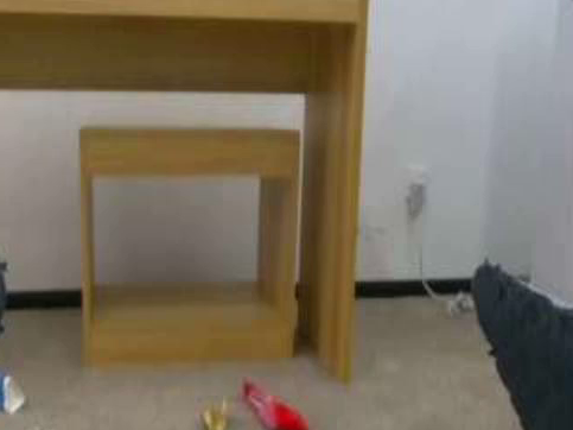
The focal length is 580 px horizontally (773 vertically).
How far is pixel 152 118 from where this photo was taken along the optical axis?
1911 mm

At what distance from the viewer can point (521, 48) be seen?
225.7cm

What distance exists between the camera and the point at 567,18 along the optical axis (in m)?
1.874

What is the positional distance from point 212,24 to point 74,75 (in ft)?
1.335

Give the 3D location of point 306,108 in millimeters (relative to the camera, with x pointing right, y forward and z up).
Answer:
(48, 1733, 229)

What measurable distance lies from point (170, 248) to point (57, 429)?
849mm

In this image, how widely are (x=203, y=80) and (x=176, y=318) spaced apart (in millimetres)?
524

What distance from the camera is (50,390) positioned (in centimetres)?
130.5

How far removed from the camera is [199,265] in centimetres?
197.7

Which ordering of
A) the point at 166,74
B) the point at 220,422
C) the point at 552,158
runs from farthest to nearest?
the point at 552,158 → the point at 166,74 → the point at 220,422

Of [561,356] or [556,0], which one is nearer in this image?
[561,356]

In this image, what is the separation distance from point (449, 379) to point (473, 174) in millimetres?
869

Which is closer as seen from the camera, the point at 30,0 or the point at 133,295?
the point at 30,0

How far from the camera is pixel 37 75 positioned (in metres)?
1.526

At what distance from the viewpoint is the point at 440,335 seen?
186.6cm

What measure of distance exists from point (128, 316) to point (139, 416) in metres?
0.384

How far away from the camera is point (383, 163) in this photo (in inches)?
85.02

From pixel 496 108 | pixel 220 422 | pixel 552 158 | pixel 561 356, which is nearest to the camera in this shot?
pixel 561 356

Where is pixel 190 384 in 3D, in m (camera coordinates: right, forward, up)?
(-0.246, 1.400, -0.322)

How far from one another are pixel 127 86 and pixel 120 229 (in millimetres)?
447

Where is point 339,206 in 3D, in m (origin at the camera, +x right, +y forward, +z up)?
(0.125, 1.485, 0.013)

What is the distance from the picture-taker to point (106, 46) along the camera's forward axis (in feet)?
5.153

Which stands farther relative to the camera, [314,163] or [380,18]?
[380,18]
